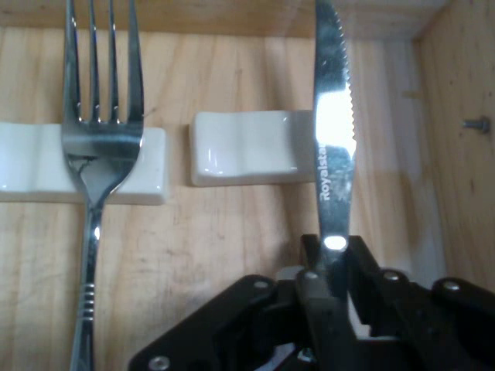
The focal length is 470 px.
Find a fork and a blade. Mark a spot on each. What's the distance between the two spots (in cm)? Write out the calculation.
Fork: pixel (102, 148), depth ≈ 20.1 cm
Blade: pixel (334, 121), depth ≈ 18.1 cm
Gap across the image ≈ 9.6 cm
Depth gap = 20.1 − 18.1 = 2.0 cm
Straight-line distance = √(gap across the image² + depth gap²) = √(9.6² + 2.0²) = 9.8 cm
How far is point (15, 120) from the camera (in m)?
0.221
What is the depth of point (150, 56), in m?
0.239
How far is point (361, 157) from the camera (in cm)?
23.8
